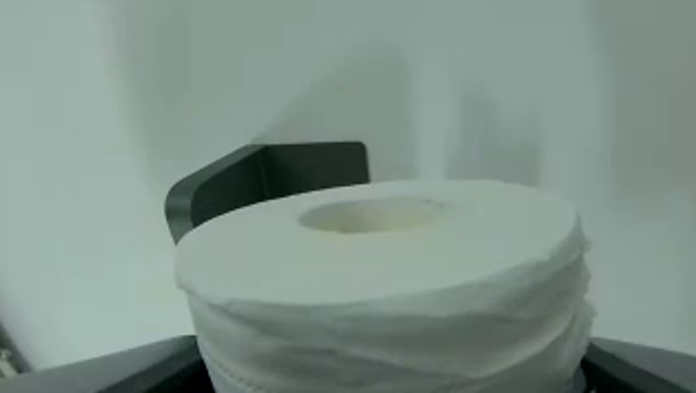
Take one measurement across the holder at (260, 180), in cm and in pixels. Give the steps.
Actual size ≈ 12.5 cm
Edges: (165, 208), (364, 146)
Apparent size = √((364 - 165)² + (208 - 146)²) = 208 px
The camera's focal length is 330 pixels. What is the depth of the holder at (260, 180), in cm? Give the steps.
Distance = focal length · actual size / apparent size = 330 · 12.5 / 208 = 19.8 cm
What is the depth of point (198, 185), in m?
0.167
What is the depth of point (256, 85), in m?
0.210
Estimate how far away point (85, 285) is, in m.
0.342
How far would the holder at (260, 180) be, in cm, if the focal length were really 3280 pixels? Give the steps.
Distance = focal length · actual size / apparent size = 3280 · 12.5 / 208 = 197.1 cm
